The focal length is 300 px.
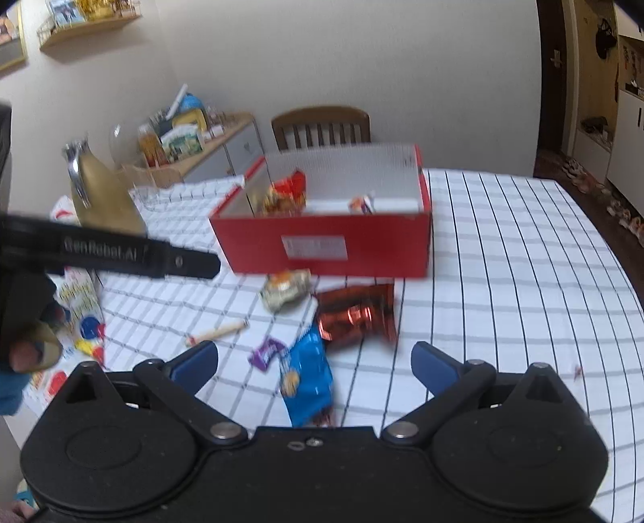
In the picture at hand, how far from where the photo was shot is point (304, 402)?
24.2cm

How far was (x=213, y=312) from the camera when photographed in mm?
394

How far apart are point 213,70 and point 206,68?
0.115ft

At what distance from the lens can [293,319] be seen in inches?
14.20

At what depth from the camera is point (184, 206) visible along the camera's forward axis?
671mm

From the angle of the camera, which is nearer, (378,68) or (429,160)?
(378,68)

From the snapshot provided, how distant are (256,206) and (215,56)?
1.034m

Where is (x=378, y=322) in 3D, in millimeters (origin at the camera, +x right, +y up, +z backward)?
(61, -47, -288)

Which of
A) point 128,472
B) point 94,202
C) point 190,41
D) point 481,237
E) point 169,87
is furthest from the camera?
point 169,87

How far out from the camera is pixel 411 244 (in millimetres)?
329

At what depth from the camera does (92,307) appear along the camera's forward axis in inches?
15.58

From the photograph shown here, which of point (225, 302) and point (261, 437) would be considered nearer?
point (261, 437)

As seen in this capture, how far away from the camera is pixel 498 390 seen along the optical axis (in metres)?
0.075

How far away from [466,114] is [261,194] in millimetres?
994

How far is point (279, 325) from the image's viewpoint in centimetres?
35.8

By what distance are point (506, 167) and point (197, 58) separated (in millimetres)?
1468

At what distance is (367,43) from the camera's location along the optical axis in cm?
88.2

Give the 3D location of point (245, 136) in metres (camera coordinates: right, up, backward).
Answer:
(-0.294, 0.577, -1.141)

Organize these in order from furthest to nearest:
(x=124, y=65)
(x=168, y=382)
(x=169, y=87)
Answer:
1. (x=169, y=87)
2. (x=124, y=65)
3. (x=168, y=382)

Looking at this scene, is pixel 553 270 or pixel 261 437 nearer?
pixel 261 437

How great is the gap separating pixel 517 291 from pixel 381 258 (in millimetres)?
186

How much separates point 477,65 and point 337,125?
65.0 centimetres

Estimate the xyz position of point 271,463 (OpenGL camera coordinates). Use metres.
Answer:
(-0.008, -0.035, -0.048)
